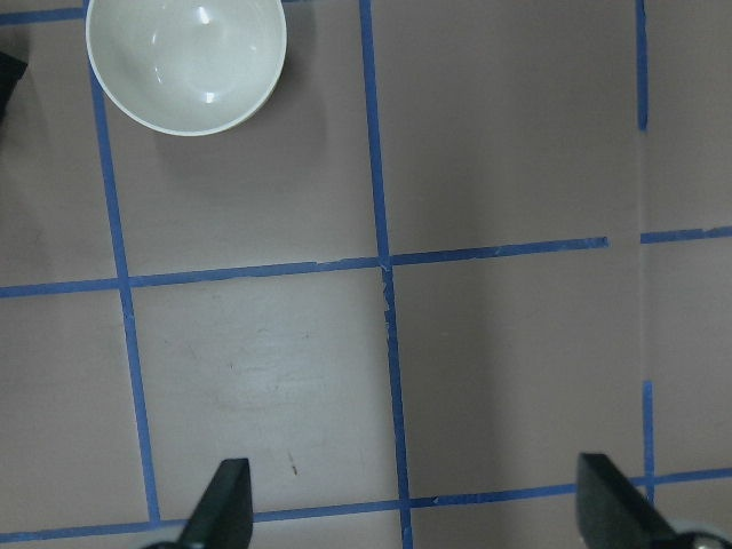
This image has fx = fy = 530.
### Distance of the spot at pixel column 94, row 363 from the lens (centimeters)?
47.9

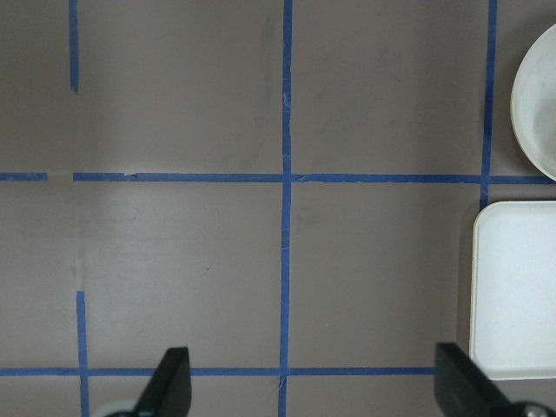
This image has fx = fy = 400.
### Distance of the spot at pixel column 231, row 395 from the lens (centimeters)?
50.1

